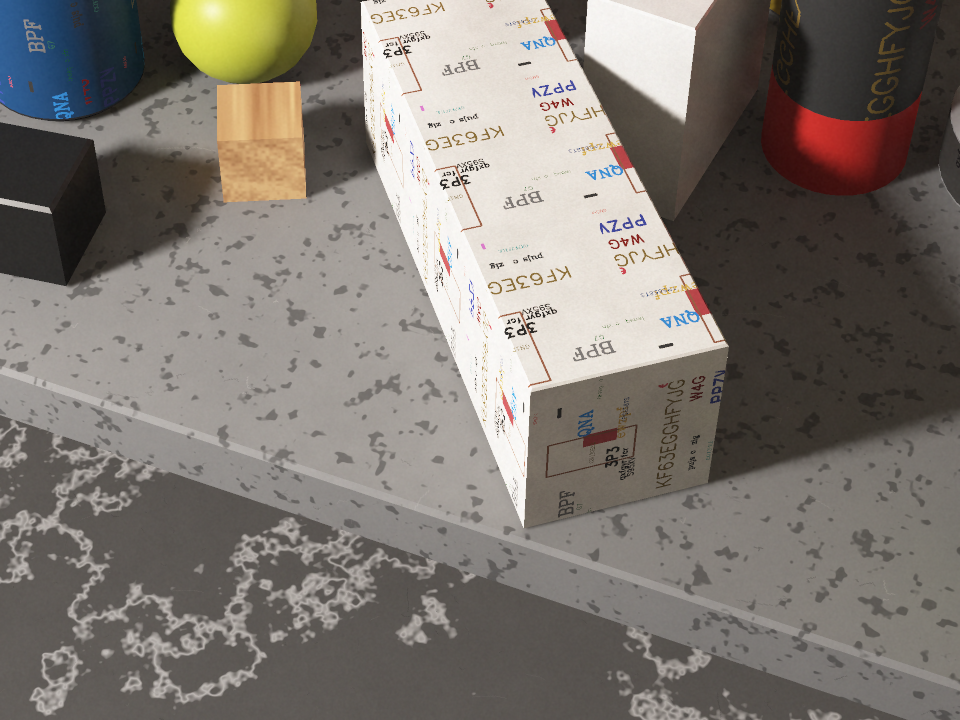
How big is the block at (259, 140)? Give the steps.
True size: about 4.6 cm
Edges: (257, 83), (263, 200)
Apparent size = sqrt((263 - 257)^2 + (200 - 83)^2) = 117 px
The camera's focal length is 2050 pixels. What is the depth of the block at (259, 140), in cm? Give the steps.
Depth = focal length * true size / apparent size = 2050 * 4.6 / 117 = 80.6 cm
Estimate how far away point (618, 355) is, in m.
0.667
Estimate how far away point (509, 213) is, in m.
0.710
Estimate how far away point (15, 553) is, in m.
1.823
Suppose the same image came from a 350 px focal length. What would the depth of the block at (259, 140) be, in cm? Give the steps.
Depth = focal length * true size / apparent size = 350 * 4.6 / 117 = 13.8 cm
